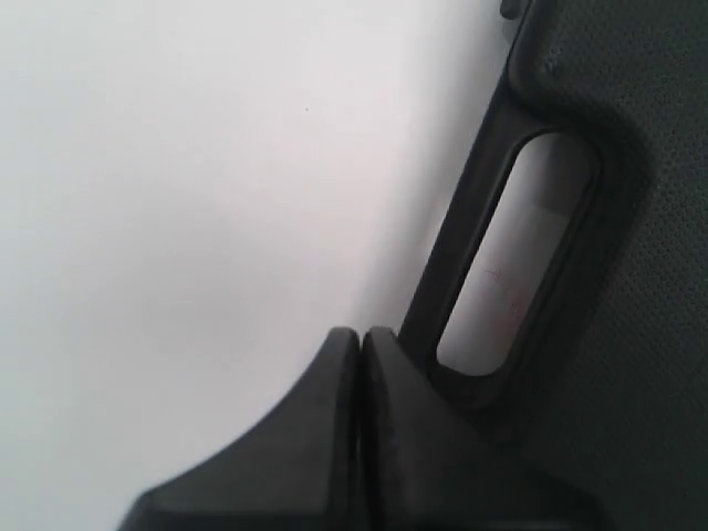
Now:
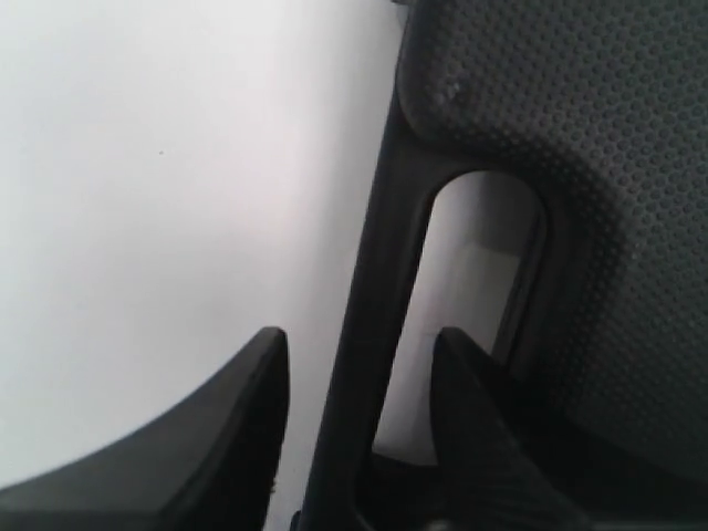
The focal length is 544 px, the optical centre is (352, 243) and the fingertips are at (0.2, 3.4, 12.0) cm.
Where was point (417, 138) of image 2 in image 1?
[518, 98]
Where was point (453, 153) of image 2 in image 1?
[541, 112]
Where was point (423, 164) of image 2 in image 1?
[516, 121]
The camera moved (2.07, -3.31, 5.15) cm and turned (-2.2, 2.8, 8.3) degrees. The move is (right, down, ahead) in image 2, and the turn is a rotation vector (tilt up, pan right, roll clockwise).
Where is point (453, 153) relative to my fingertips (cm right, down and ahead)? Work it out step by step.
Match in image 1: (541, 112)
Lens distortion: small
With the camera's turn undone = (541, 112) rotated by (2.2, -2.8, -8.3) degrees = (491, 68)
Shift in y = 68 - 153 = -85 px
Pixels from centre = 68 - 243 = -175 px
Depth = (focal length × move down - pixels from centre × move ahead) / shift = (544 × (-3.31) - (-175) × 5.15) / (-85) = (-1800.64 - (-901.25)) / (-85) = -899.39 / (-85) = 10.6 cm
Right of the camera = (x - centre x) × depth / focal length = (453 - 352) × 10.6 / 544 = 2.0 cm
Down from the camera = (y - centre y) × depth / focal length = (153 - 243) × 10.6 / 544 = -1.8 cm
Offset = (right, down, depth) - fingertips = (2.0, -1.8, 10.6) - (0.2, 3.4, 12.0) = (1.8, -5.2, -1.4) cm
Between the fingers? no
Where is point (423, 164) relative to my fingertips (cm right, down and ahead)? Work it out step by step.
Match in image 1: (516, 121)
Lens distortion: small
With the camera's turn undone = (516, 121) rotated by (2.2, -2.8, -8.3) degrees = (468, 80)
Shift in y = 80 - 164 = -84 px
Pixels from centre = 80 - 243 = -163 px
Depth = (focal length × move down - pixels from centre × move ahead) / shift = (544 × (-3.31) - (-163) × 5.15) / (-84) = (-1800.64 - (-839.45)) / (-84) = -961.19 / (-84) = 11.4 cm
Right of the camera = (x - centre x) × depth / focal length = (423 - 352) × 11.4 / 544 = 1.5 cm
Down from the camera = (y - centre y) × depth / focal length = (164 - 243) × 11.4 / 544 = -1.7 cm
Offset = (right, down, depth) - fingertips = (1.5, -1.7, 11.4) - (0.2, 3.4, 12.0) = (1.3, -5.1, -0.6) cm
Between the fingers? no
